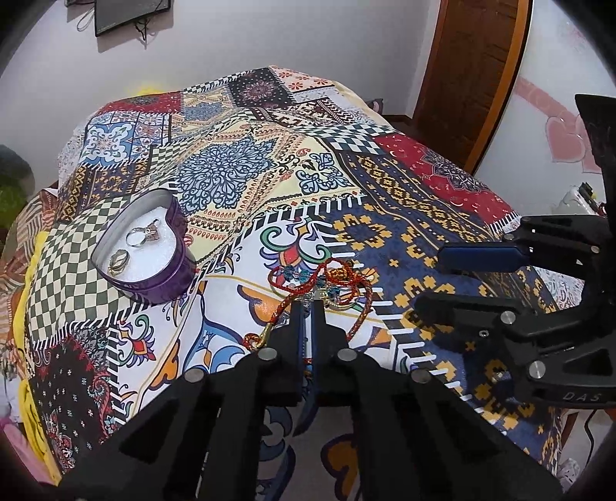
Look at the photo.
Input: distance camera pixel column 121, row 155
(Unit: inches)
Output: Close to 12.6in.
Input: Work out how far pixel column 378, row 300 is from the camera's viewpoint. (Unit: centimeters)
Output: It's roughly 13.0cm from the lens.
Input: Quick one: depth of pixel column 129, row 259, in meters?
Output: Around 0.159m.
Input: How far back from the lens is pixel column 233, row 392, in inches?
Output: 2.4in.
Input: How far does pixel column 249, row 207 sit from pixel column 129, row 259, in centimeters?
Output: That's roughly 11.8cm.
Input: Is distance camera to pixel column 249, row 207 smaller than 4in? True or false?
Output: false
